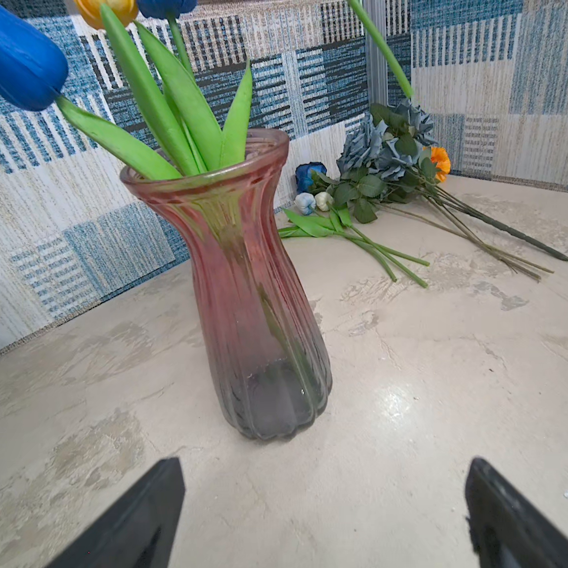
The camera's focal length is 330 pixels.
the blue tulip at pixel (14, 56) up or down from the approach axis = Up.
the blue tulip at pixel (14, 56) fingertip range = 20.5 cm.
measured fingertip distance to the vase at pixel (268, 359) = 15.5 cm.
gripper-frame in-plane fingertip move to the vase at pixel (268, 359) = Left: 3.6 cm, down: 6.6 cm.
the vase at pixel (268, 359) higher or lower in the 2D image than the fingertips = Higher.
